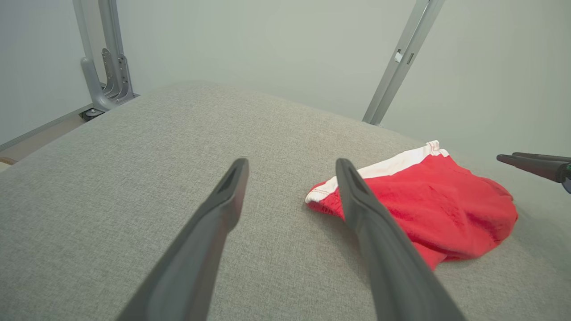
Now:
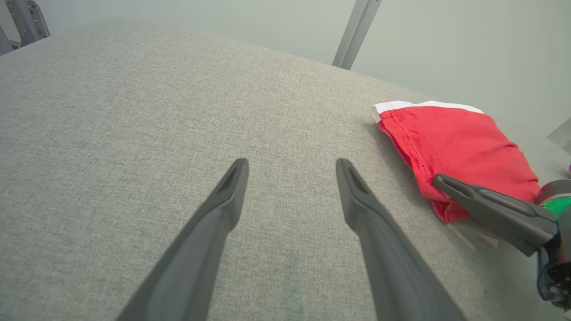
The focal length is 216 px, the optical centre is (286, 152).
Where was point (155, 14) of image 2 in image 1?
[216, 69]
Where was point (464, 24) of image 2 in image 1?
[495, 84]
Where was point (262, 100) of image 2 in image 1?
[307, 159]
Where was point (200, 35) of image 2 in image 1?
[257, 98]
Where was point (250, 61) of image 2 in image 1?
[297, 122]
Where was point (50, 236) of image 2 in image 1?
[163, 254]
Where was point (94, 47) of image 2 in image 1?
[182, 108]
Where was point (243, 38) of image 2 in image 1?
[287, 91]
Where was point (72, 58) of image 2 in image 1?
[168, 117]
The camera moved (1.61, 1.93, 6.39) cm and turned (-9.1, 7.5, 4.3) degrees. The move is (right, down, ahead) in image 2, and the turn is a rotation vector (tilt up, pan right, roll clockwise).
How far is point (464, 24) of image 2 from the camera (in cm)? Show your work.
Same point in image 1: (495, 84)
Lens distortion: too large to triangulate
Depth by eye ≈ 62.9 cm
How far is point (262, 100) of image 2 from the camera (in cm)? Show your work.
Same point in image 1: (307, 159)
Lens distortion: small
With the camera's turn undone = (307, 159) rotated by (9.1, -7.5, -4.3) degrees = (278, 124)
Shift in y = 124 - 100 = 24 px
Pixels from centre = 124 - 152 = -28 px
Depth = (focal length * move down - pixels from centre * move ahead) / shift = (216 * 1.93 - (-28) * 6.39) / 24 = (416.88 - (-178.92)) / 24 = 595.8 / 24 = 24.8 cm
